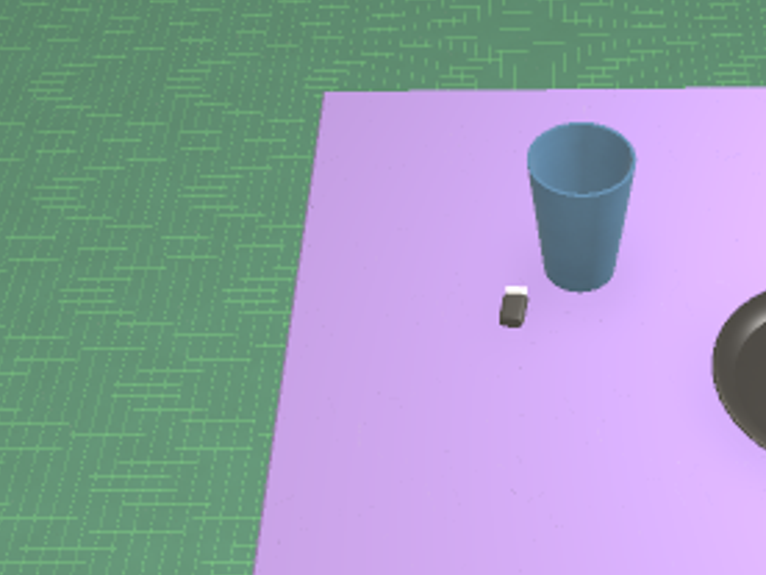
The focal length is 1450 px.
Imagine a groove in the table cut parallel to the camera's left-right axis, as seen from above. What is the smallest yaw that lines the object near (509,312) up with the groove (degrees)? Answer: 77
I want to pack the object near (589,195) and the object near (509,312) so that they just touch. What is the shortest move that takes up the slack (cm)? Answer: 2.2
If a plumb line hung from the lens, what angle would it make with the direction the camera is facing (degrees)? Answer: 42
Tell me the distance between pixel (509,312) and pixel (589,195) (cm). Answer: 11.9
